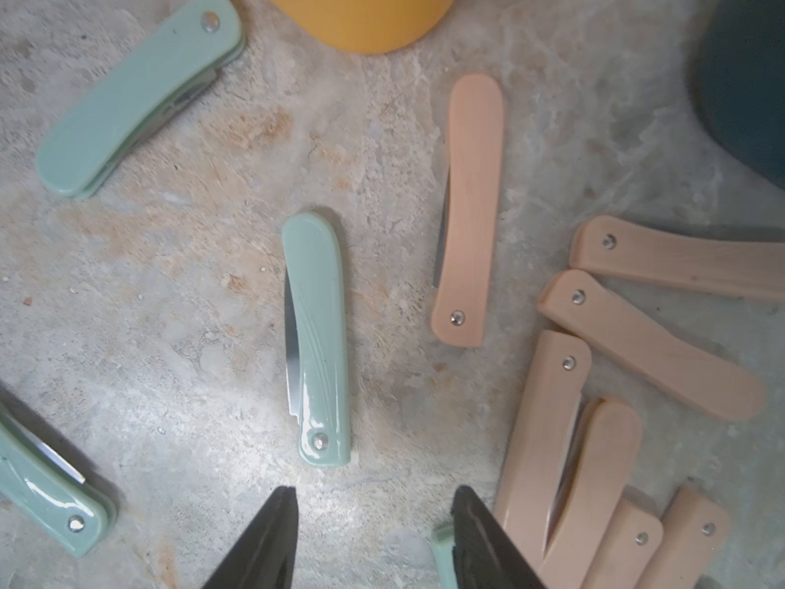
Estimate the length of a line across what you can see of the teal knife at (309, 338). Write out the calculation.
True size ~ 2.6 cm
Edge pixels: (285, 340), (346, 337)
Apparent size = sqrt((346 - 285)**2 + (340 - 337)**2) = 61 px
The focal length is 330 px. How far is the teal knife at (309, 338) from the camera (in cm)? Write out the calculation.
Depth = focal length * true size / apparent size = 330 * 2.6 / 61 = 14.1 cm
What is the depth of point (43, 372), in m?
0.15
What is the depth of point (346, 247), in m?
0.14
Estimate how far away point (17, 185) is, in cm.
14.2
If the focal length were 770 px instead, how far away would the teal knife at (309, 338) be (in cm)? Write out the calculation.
Depth = focal length * true size / apparent size = 770 * 2.6 / 61 = 32.8 cm
